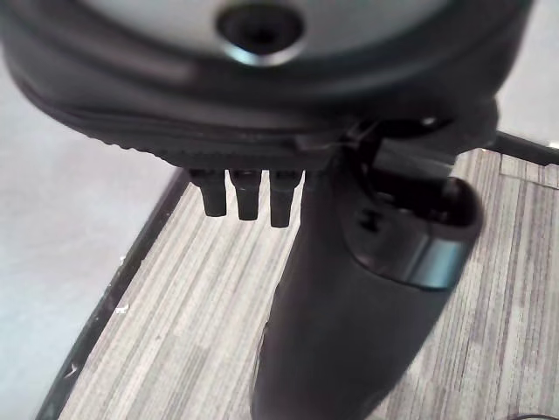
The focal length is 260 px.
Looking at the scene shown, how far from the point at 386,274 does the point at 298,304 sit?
0.031 metres

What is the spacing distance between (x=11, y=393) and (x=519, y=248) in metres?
1.071

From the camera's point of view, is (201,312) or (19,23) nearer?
(19,23)

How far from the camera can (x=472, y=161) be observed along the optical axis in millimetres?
672

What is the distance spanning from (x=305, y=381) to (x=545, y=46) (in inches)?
27.12

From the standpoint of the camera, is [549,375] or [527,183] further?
[527,183]

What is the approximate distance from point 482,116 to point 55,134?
0.515 m

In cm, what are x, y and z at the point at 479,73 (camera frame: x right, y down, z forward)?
(3.3, -2.4, 4.4)

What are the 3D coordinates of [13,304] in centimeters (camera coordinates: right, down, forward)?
(-42.8, 13.9, 41.7)

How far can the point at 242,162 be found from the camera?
0.078 meters

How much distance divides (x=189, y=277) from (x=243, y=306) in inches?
5.95

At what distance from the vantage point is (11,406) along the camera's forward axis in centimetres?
47.1

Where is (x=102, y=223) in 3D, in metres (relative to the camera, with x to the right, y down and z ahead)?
(-0.356, 0.010, 0.529)

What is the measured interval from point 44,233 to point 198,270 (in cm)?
30.5

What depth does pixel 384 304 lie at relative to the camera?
0.061m

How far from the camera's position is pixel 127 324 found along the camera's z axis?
24.54 inches

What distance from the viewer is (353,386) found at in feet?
0.251

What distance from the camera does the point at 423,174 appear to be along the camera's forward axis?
6.0 centimetres

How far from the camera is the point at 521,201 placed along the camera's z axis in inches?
24.81

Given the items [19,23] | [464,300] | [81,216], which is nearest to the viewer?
[19,23]

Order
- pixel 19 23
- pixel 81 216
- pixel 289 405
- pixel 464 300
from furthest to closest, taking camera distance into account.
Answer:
pixel 464 300 → pixel 81 216 → pixel 289 405 → pixel 19 23

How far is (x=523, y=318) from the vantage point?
21.73 inches
